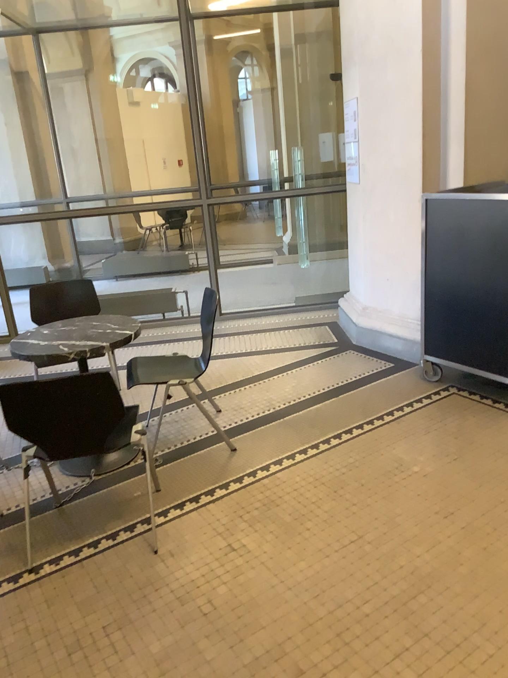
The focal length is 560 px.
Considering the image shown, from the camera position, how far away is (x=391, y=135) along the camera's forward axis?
382 cm

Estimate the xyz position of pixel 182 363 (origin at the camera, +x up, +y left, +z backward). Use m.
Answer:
(-0.20, 0.45, -3.60)

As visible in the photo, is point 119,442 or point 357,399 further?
point 357,399

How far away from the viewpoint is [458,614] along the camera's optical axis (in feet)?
6.10

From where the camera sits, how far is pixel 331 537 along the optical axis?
229cm

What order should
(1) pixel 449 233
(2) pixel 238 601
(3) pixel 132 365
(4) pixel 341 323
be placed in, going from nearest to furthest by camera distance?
(2) pixel 238 601 → (1) pixel 449 233 → (3) pixel 132 365 → (4) pixel 341 323

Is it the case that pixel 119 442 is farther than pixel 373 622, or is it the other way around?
pixel 119 442

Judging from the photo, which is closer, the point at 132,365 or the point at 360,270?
the point at 132,365

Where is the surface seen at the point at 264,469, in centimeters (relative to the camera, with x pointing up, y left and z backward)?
(-69, -6, -284)

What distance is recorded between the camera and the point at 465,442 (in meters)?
2.90

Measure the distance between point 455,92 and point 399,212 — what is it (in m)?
0.81

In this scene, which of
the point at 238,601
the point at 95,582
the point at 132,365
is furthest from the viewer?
the point at 132,365

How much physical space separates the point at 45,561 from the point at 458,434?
2.09 meters

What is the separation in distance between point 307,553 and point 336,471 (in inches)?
23.9

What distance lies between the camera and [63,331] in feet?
9.77

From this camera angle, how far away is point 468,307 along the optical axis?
128 inches

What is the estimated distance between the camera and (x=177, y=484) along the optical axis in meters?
2.75

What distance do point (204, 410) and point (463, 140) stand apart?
241 cm

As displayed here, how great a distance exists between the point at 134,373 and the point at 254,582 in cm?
166

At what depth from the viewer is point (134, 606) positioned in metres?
2.02

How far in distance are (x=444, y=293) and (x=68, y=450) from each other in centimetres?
229

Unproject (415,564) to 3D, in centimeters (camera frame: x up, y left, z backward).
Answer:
(-87, -61, -210)

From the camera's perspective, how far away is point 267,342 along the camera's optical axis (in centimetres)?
466
